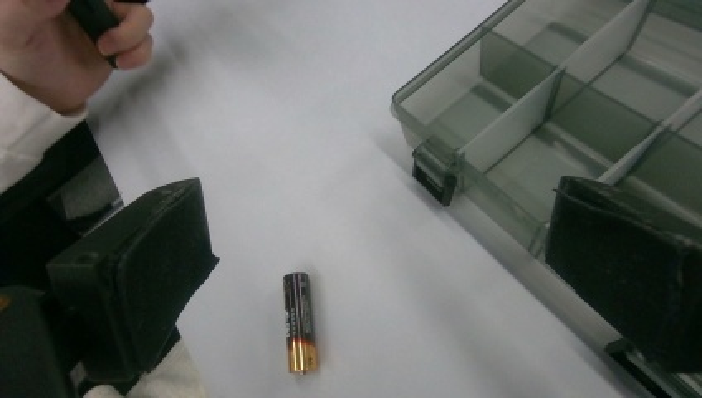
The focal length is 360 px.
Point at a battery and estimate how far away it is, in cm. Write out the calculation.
Position in the image: (295, 281)
Endpoints: (296, 272), (303, 373)
Size in pixels = √((303 − 296)² + (373 − 272)²) = 101 px
Physical size ≈ 4.9 cm
Depth = focal length × physical size / size in pixels = 360 × 4.9 / 101 = 17.5 cm
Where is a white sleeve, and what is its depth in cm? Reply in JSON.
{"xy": [32, 126], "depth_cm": 25.3}
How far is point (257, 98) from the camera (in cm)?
27.2
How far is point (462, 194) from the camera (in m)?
0.194
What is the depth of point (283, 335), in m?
0.194
